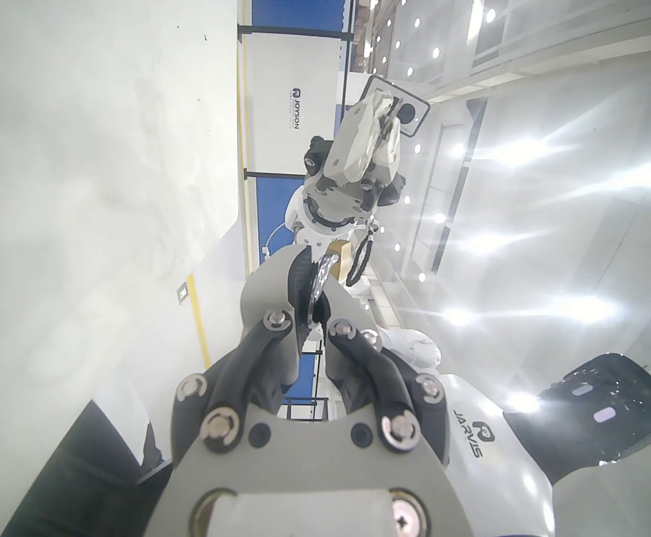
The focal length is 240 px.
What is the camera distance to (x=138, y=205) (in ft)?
0.845

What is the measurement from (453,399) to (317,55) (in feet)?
10.154

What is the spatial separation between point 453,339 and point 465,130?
11.505 feet

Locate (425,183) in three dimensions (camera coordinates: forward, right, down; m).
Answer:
(4.969, 2.277, -1.759)

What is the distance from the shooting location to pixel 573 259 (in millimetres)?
2323

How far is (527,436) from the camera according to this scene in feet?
1.223

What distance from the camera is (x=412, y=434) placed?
61mm

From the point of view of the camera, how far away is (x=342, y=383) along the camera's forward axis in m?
0.091

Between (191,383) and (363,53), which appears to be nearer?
(191,383)

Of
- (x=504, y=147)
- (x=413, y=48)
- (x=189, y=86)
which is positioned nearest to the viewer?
(x=189, y=86)

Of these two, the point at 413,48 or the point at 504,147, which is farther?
the point at 413,48

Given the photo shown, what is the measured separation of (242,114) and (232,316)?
2.340 meters

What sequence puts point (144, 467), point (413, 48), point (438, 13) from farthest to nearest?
point (413, 48) → point (438, 13) → point (144, 467)

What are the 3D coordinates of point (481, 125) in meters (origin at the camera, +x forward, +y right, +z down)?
(3.543, 2.517, -2.167)

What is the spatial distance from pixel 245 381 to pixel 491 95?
4.906 meters

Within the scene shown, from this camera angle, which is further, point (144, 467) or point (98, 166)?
point (144, 467)

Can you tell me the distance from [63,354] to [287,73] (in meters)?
3.118

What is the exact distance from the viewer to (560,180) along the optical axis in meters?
2.428

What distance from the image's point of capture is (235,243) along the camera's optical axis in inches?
118.85

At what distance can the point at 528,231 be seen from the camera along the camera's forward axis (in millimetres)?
2824

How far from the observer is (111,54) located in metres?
0.191

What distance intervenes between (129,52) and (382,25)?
7739mm

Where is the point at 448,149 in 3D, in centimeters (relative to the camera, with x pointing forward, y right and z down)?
(431.1, 241.4, -216.2)
